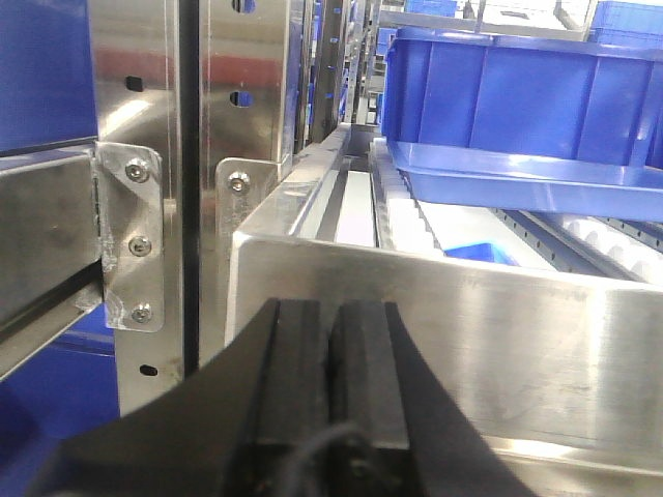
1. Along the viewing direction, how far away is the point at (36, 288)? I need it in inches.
10.9 inches
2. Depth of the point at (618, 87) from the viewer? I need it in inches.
26.0 inches
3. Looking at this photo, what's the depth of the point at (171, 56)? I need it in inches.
11.0 inches
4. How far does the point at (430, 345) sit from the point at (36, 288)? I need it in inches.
8.3 inches
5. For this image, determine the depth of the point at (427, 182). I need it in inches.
17.3 inches
